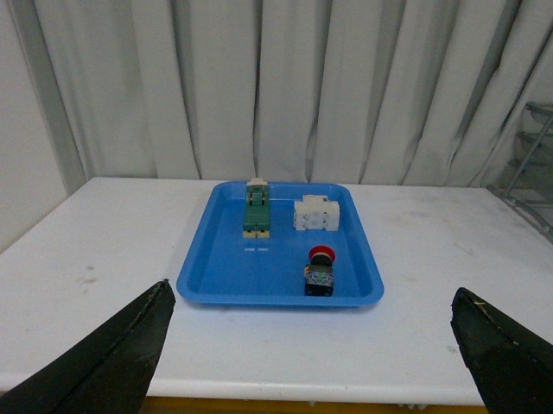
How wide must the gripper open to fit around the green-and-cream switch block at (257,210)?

4.2 cm

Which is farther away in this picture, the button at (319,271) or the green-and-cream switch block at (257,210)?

the green-and-cream switch block

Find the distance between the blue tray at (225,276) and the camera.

49.4 cm

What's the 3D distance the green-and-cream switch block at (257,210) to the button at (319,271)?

18.3 cm

